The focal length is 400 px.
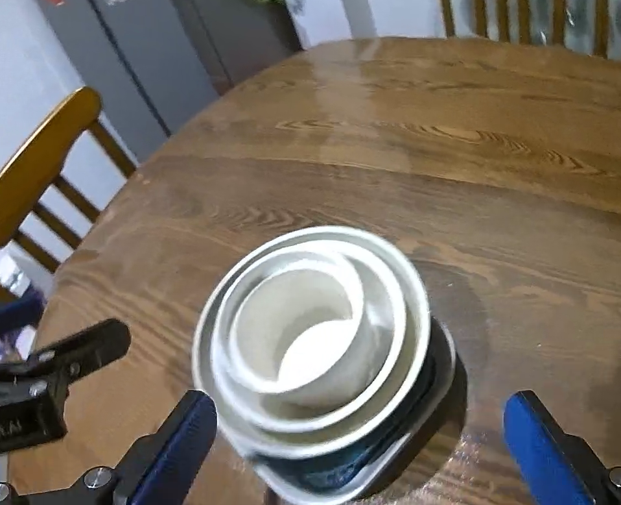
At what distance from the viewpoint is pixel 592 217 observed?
27.0cm

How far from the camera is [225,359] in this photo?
216 mm

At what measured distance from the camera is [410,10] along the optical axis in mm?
1243

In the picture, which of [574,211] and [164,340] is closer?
[574,211]

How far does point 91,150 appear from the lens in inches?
67.60

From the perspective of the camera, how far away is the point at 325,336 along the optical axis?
0.810 feet

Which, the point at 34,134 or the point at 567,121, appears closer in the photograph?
the point at 567,121

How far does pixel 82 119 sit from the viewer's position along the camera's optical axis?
632mm

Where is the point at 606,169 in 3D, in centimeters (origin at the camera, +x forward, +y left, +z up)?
(29.3, -27.2, 8.5)

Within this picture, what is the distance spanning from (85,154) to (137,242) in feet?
5.248

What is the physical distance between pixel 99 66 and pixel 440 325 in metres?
1.689

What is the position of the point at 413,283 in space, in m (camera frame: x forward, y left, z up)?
(0.209, -0.055, -0.016)

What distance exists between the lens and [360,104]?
0.470 meters

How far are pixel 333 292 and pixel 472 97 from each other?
325mm

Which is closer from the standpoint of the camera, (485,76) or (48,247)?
(485,76)

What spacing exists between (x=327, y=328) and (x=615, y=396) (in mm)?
196

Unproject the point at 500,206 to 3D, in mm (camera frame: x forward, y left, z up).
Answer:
(308, -158, 41)

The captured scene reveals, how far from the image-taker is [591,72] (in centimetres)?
38.9

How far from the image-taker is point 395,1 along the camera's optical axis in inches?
48.98

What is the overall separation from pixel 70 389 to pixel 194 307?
172mm

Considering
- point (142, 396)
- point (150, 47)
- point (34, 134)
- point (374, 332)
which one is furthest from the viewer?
point (150, 47)

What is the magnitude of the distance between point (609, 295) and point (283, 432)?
9.47 inches

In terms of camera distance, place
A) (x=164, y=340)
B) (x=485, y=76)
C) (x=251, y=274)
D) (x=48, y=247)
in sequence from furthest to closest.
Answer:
(x=48, y=247), (x=485, y=76), (x=164, y=340), (x=251, y=274)
